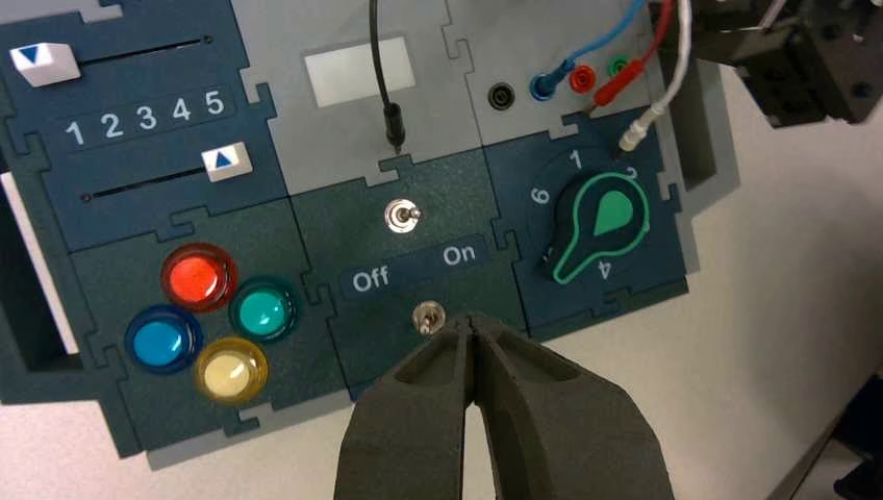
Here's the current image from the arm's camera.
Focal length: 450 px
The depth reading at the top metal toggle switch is 228 mm.
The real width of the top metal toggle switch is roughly 18 mm.
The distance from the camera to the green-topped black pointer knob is 226 mm.
